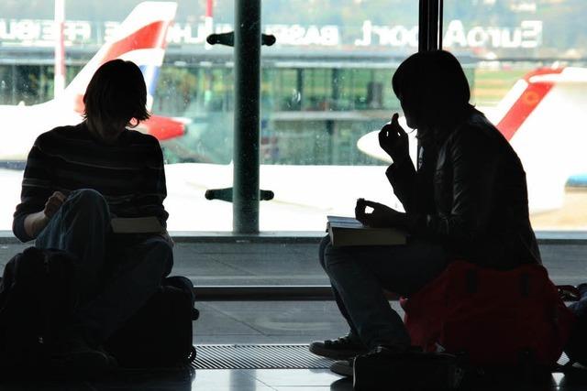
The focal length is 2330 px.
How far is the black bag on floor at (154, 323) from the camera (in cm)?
729.2
